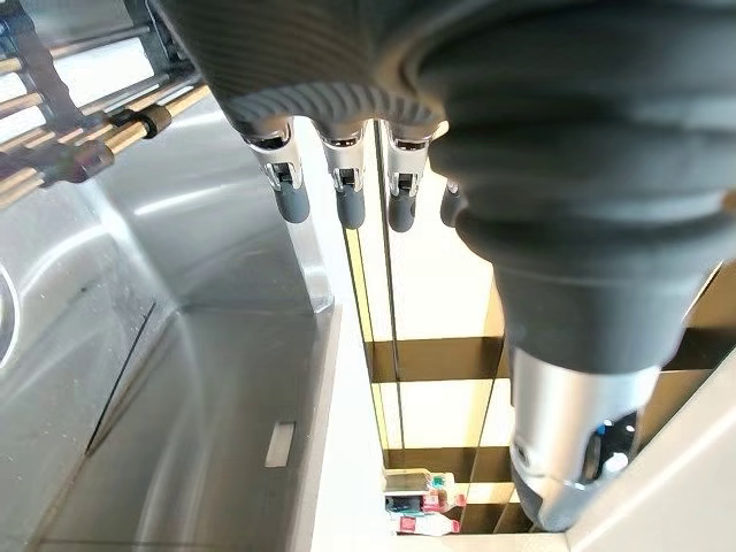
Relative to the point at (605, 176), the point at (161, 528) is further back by 260 millimeters.
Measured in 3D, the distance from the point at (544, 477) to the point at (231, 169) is 394 millimeters.
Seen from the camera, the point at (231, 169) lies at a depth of 379 millimeters.
